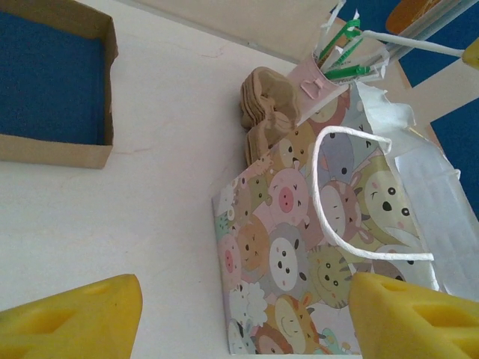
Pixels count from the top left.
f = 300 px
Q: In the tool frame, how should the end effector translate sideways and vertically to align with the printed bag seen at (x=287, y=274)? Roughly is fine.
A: Right by 4 cm, then down by 13 cm.
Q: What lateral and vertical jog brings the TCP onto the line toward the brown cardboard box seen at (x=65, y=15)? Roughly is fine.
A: Left by 24 cm, then up by 10 cm.
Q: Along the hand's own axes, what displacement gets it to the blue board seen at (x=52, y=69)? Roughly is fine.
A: Left by 24 cm, then up by 4 cm, then forward by 33 cm.
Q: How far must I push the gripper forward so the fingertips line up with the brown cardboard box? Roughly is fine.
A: 37 cm.
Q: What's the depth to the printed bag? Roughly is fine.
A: 28 cm.
